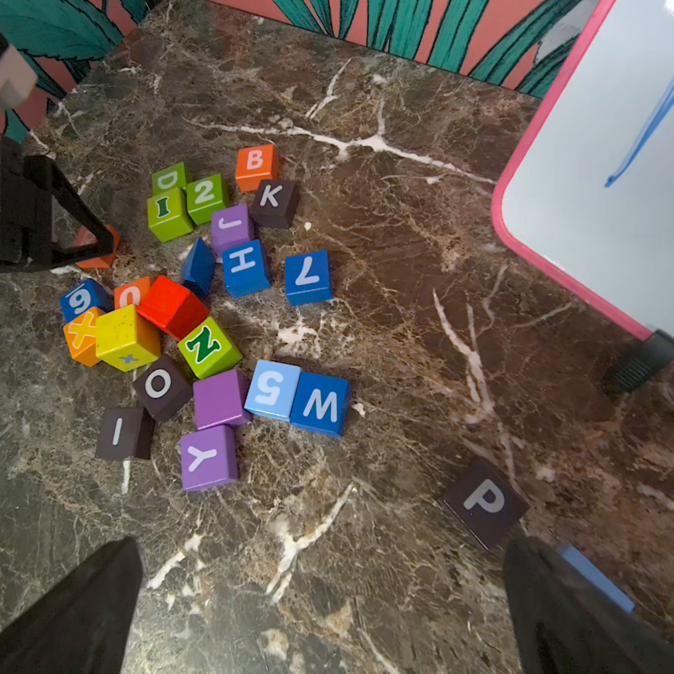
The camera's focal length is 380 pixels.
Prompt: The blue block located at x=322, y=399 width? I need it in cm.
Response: 3.1 centimeters.

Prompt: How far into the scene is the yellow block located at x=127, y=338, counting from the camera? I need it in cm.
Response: 24.6 centimeters.

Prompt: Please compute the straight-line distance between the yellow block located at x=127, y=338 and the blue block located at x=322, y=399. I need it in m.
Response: 0.133 meters.

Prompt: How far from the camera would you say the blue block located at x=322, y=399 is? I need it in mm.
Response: 219 millimeters.

